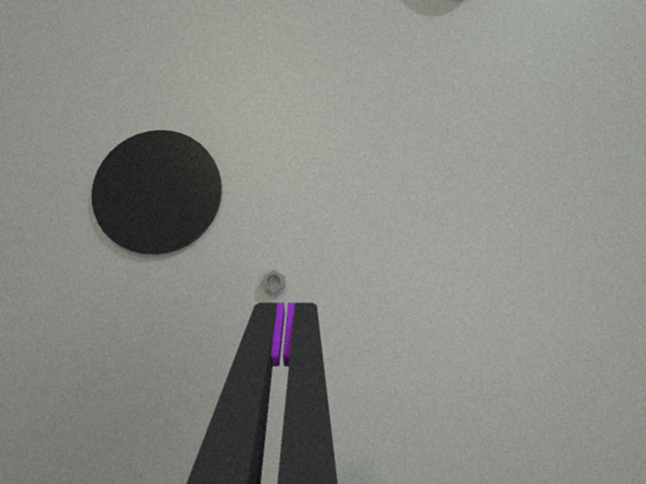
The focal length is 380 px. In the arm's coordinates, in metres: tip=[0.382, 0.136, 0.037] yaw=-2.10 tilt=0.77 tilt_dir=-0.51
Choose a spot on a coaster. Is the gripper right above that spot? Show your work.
Coaster: at (156, 192)
Where the gripper would land if lowered straight down: (307, 308)
Error right in the image: about -0.102 m
Error up in the image: about 0.078 m
Image right, in the arm's axes = (cos(yaw), sin(yaw)) = (cos(-2.10), sin(-2.10)) = (-0.505, -0.863)
Image up, in the arm's axes = (-sin(yaw), cos(yaw)) = (0.863, -0.505)
Move = error right * image right + error up * image up = -0.102 * (-0.505, -0.863) + 0.078 * (0.863, -0.505) = (0.119, 0.049) m
New position = tip + move = (0.382, 0.136) + (0.119, 0.049) = (0.501, 0.185) m
Distance to move = sqrt(0.119^2 + 0.049^2) = 0.129 m
Lined up (within 0.02 m)? 0.129 >= 0.02, so no
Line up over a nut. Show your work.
Nut: at (269, 276)
Where the gripper would land if lowered straight down: (307, 308)
Error right in the image: about -0.024 m
Error up in the image: about 0.021 m
Image right, in the arm's axes = (cos(yaw), sin(yaw)) = (cos(-2.10), sin(-2.10)) = (-0.505, -0.863)
Image up, in the arm's axes = (-sin(yaw), cos(yaw)) = (0.863, -0.505)
Move = error right * image right + error up * image up = -0.024 * (-0.505, -0.863) + 0.021 * (0.863, -0.505) = (0.030, 0.010) m
New position = tip + move = (0.382, 0.136) + (0.030, 0.010) = (0.412, 0.146) m
Distance to move = sqrt(0.030^2 + 0.010^2) = 0.032 m
Lined up already (within 0.02 m)? 0.032 >= 0.02, so no
